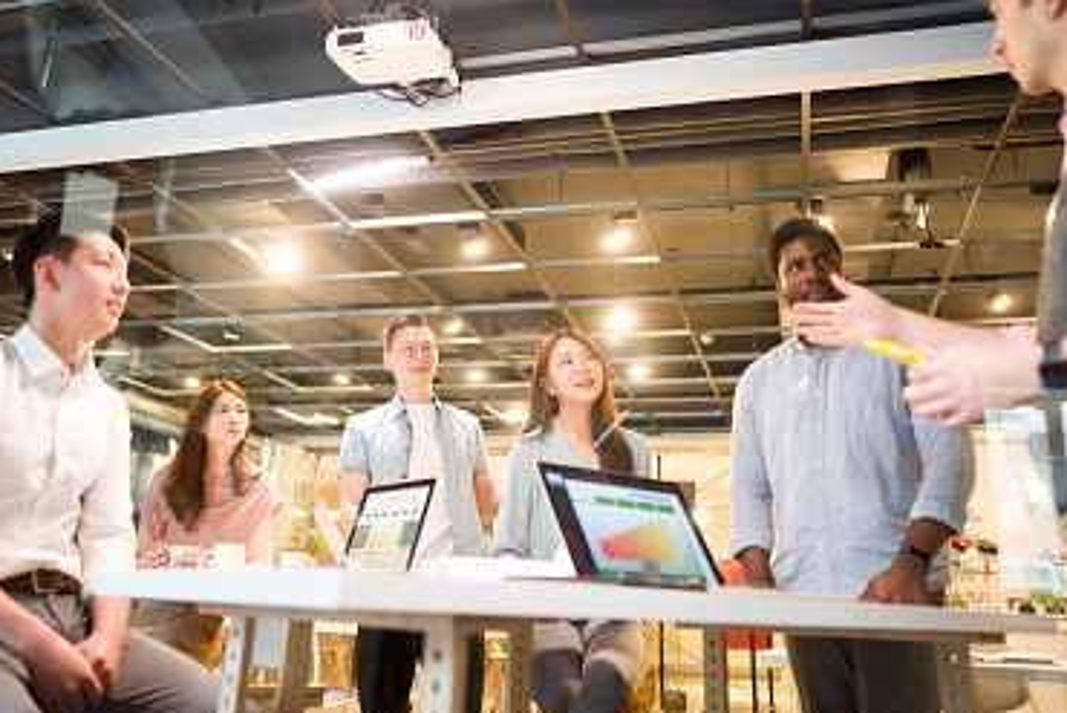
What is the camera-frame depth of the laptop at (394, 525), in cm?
161.7
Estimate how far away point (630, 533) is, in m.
1.194
